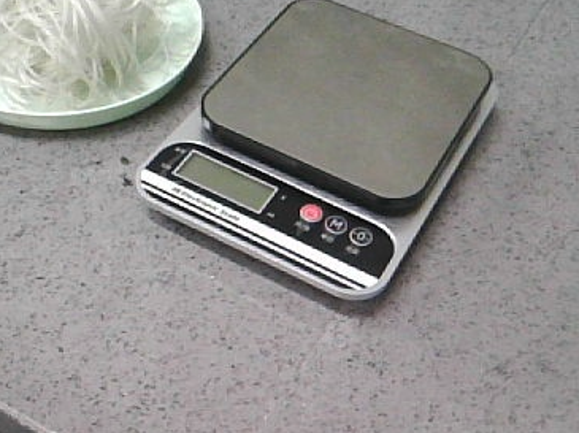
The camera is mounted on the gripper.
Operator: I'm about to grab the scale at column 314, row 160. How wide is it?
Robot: roughly 0.141 meters
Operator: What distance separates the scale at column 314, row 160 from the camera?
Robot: roughly 0.416 meters
